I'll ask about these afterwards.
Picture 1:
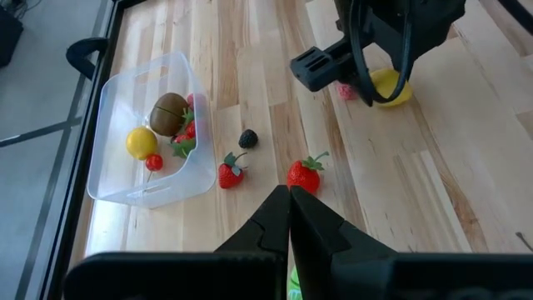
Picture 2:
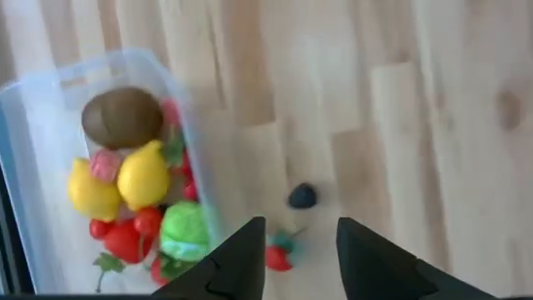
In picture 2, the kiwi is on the left.
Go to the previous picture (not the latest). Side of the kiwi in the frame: left.
